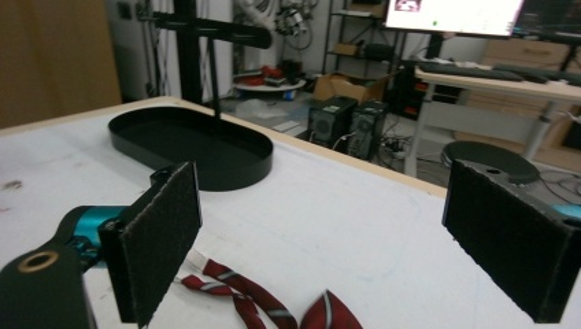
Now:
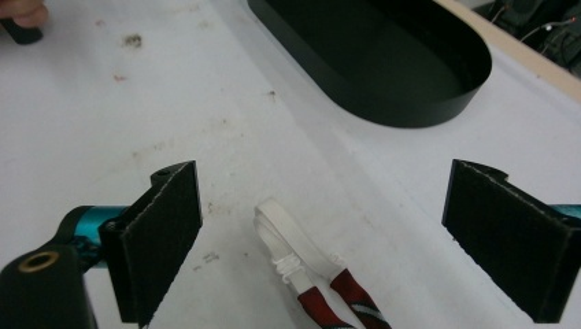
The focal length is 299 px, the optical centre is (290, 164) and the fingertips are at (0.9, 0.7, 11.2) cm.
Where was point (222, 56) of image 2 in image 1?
[98, 180]
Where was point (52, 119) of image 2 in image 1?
out of view
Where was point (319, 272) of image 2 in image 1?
[197, 265]
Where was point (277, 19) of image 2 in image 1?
[139, 149]
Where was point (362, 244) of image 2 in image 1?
[219, 249]
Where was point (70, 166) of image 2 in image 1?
out of view
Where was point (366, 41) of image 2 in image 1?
[204, 152]
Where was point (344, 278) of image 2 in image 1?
[210, 264]
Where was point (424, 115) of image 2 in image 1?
[242, 178]
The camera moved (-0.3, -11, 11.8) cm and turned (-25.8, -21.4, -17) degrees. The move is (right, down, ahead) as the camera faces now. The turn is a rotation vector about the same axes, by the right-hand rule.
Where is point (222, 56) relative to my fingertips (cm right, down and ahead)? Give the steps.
Same point in image 1: (98, 180)
Lens distortion: small
With the camera's turn undone = (98, 180) rotated by (25.8, 21.4, 17) degrees = (241, 7)
Shift in y = 7 − 56 = -49 px
Pixels from centre = 7 − 164 = -157 px
Depth = (focal length × move down − pixels from centre × move ahead) ÷ shift = (299 × (-11) − (-157) × 11.8) ÷ (-49) = (-3289 − (-1852.6)) ÷ (-49) = -1436.4 ÷ (-49) = 29.3 cm
Right of the camera = (x − centre x) × depth ÷ focal length = (222 − 290) × 29.3 ÷ 299 = -6.7 cm
Down from the camera = (y − centre y) × depth ÷ focal length = (56 − 164) × 29.3 ÷ 299 = -10.6 cm
Offset = (right, down, depth) − fingertips = (-6.7, -10.6, 29.3) − (0.9, 0.7, 11.2) = (-7.6, -11.3, 18.1) cm
Between the fingers? no
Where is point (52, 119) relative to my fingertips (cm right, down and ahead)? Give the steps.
Same point in image 1: out of view, so can't triangulate
Estimated depth ≈ 23.4 cm
Right of the camera ≈ -18.8 cm
Down from the camera ≈ -3.5 cm
Offset = (right, down, depth) − fingertips = (-18.8, -3.5, 23.4) − (0.9, 0.7, 11.2) = (-19.7, -4.2, 12.2) cm
Between the fingers? no
